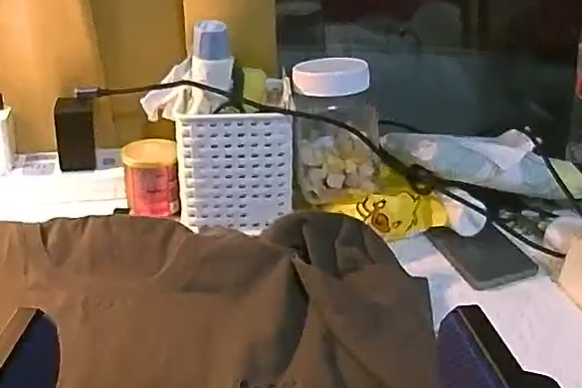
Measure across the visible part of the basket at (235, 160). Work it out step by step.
Actual span ≈ 9.1 cm
Edge pixels: (179, 173), (291, 173)
Apparent span = 291 − 179 = 112 px
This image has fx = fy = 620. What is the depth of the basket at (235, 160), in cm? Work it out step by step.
Distance from the camera = focal length × actual span / apparent span = 620 × 9.1 / 112 = 50.4 cm
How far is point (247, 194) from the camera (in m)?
0.507
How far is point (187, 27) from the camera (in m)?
0.560
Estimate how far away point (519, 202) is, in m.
0.539
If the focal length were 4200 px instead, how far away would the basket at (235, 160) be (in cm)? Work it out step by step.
Distance from the camera = focal length × actual span / apparent span = 4200 × 9.1 / 112 = 341.2 cm
